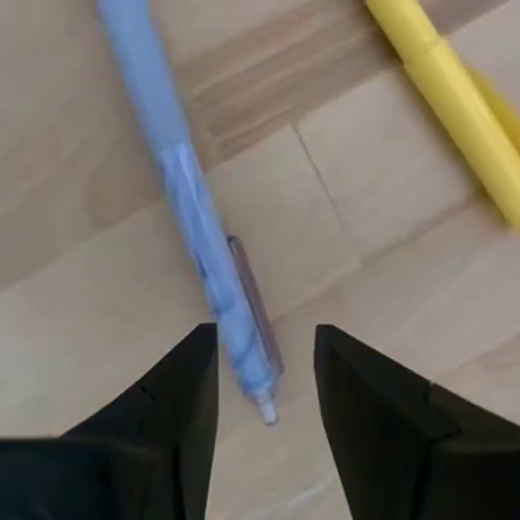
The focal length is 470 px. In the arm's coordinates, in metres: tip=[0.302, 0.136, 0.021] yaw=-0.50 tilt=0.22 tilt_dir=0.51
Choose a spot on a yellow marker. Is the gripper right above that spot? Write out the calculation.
Yellow marker: pixel (464, 117)
Where the gripper would land: (247, 315)
Offset right in the picture ≈ 0.057 m
Offset up in the picture ≈ 0.054 m
Picture right, in the arm's axes = (cos(yaw), sin(yaw)) = (cos(-0.50), sin(-0.50)) = (0.878, -0.479)
Picture up, in the arm's axes = (-sin(yaw), cos(yaw)) = (0.479, 0.878)
Move = offset right · picture right + offset up · picture up = 0.057 · (0.878, -0.479) + 0.054 · (0.479, 0.878) = (0.076, 0.020) m
Goal = tip + move = (0.302, 0.136) + (0.076, 0.020) = (0.378, 0.156) m
Length of the move = √(0.076² + 0.020²) = 0.079 m
Lined up (within 0.02 m)? 0.079 ≥ 0.02, so no
